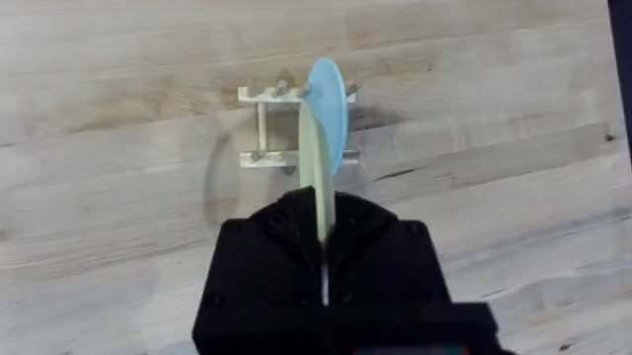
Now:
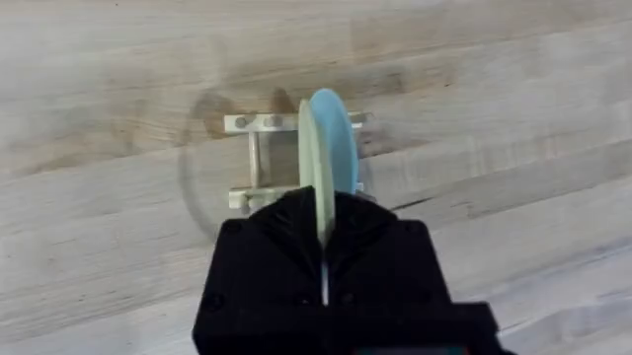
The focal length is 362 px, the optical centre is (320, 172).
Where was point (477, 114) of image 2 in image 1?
[456, 96]
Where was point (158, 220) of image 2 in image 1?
[178, 177]
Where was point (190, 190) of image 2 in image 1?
[206, 152]
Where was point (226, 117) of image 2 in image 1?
[239, 88]
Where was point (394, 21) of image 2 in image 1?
[382, 15]
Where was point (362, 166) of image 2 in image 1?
[356, 138]
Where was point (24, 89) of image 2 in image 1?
[74, 62]
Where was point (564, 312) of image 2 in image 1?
[544, 280]
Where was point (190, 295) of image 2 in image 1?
[204, 246]
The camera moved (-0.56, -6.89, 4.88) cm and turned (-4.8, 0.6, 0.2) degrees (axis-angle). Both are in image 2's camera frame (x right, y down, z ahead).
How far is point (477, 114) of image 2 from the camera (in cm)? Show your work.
In image 1: (456, 96)
Lens distortion: small
Without the rotation = (456, 96) rotated by (4.8, -0.6, -0.2) degrees = (454, 64)
Disparity in y = 64 - 114 = -50 px
Pixels from centre = 64 - 172 = -108 px
Depth = (focal length × move down - pixels from centre × move ahead) / disparity = (362 × (-6.89) - (-108) × 4.88) / (-50) = (-2494.18 - (-527.04)) / (-50) = -1967.14 / (-50) = 39.3 cm
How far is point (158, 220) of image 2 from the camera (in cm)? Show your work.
In image 1: (178, 177)
Lens distortion: small
Without the rotation = (178, 177) rotated by (4.8, -0.6, -0.2) degrees = (173, 147)
Disparity in y = 147 - 220 = -73 px
Pixels from centre = 147 - 172 = -25 px
Depth = (focal length × move down - pixels from centre × move ahead) / disparity = (362 × (-6.89) - (-25) × 4.88) / (-73) = (-2494.18 - (-122)) / (-73) = -2372.18 / (-73) = 32.5 cm
